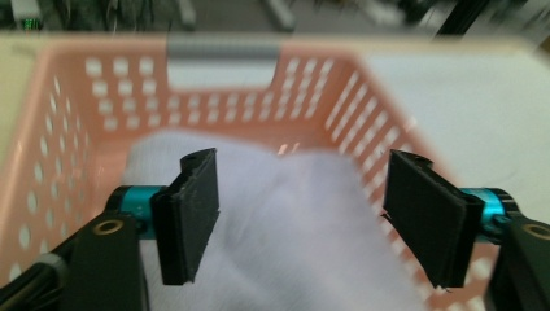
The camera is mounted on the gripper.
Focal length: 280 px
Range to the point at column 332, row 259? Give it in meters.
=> Somewhere near 0.20m.
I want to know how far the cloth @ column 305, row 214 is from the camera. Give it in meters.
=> Estimated at 0.22m.
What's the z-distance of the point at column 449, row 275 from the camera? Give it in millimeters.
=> Its depth is about 72mm.
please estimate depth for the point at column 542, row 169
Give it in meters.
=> 0.33m, roughly.
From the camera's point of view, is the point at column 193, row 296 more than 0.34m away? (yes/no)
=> no
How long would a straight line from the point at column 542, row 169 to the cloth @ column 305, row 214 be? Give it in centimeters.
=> Roughly 31cm in a straight line.
